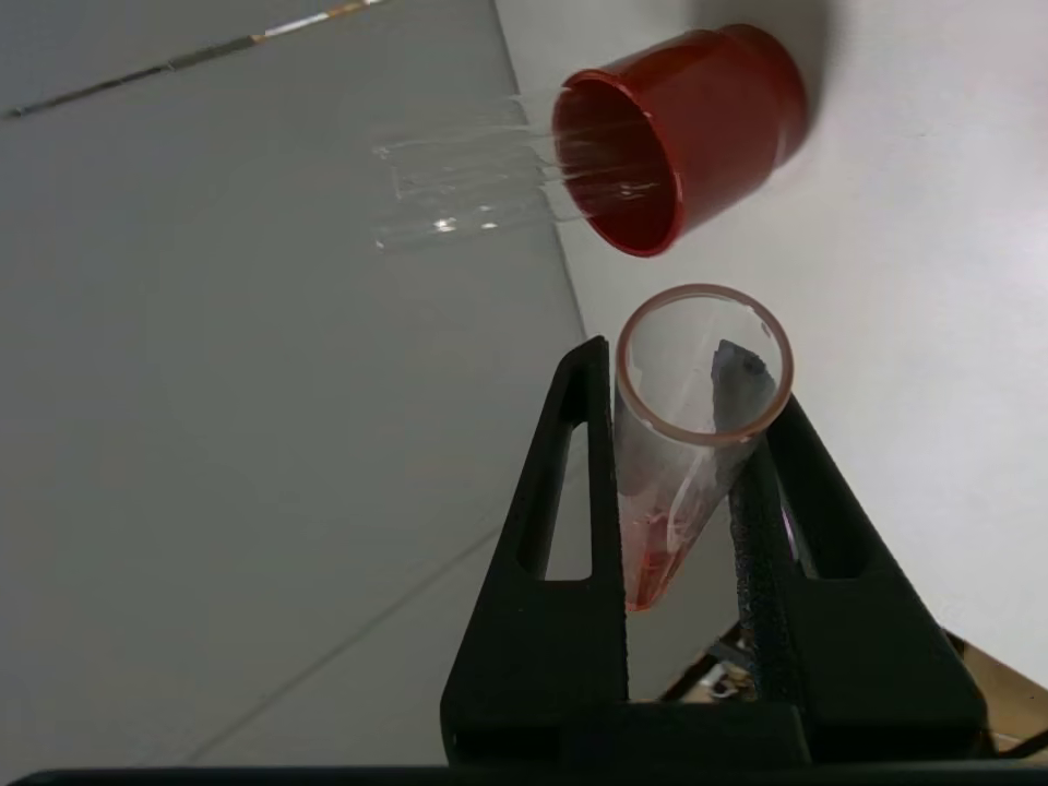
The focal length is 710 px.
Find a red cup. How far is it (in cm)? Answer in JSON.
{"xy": [689, 110], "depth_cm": 27.5}
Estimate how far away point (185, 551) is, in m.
0.46
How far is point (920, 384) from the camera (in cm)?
35.8
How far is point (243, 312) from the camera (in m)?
0.43
